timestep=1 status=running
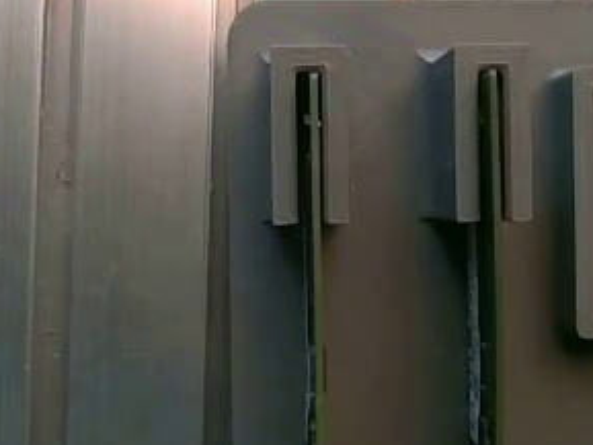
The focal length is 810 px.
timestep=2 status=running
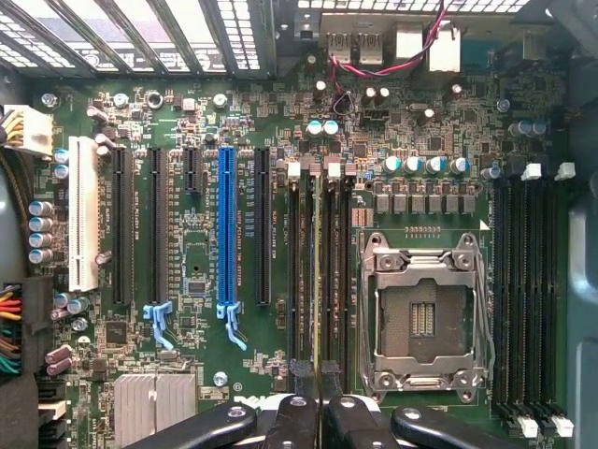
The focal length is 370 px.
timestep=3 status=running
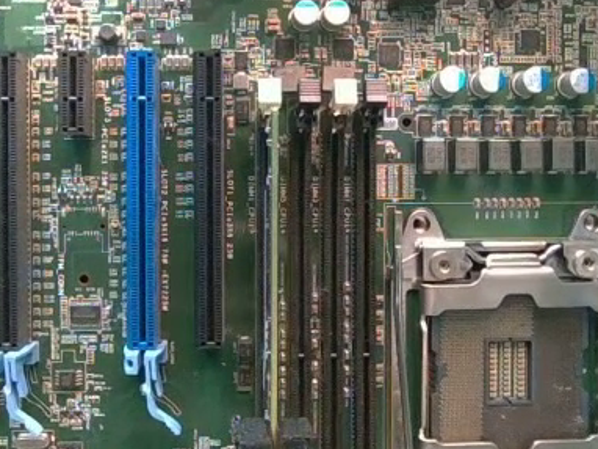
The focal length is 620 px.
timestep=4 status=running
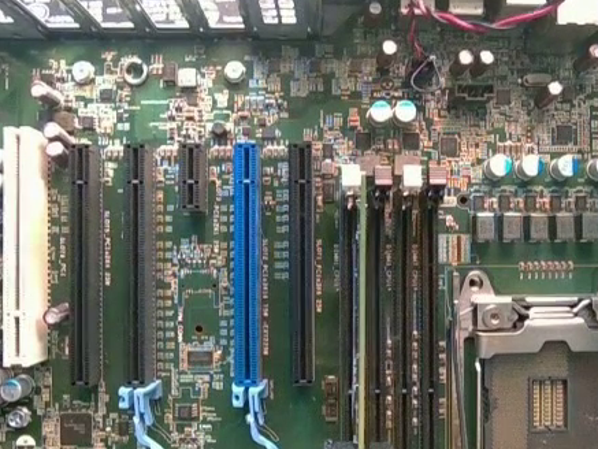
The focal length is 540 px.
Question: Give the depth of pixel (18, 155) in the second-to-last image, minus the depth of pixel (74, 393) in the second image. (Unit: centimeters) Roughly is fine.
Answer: -4 centimeters

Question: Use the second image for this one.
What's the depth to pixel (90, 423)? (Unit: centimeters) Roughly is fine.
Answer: 22 centimeters

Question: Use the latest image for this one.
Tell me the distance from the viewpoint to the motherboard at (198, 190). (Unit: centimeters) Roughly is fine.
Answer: 21 centimeters

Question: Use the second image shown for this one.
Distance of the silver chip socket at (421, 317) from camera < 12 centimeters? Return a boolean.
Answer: False

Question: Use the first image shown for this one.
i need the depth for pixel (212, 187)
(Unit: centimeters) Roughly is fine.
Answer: 19 centimeters

